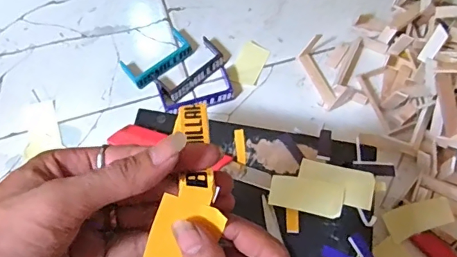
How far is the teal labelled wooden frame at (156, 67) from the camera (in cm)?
73.0
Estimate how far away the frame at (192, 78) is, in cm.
71.7
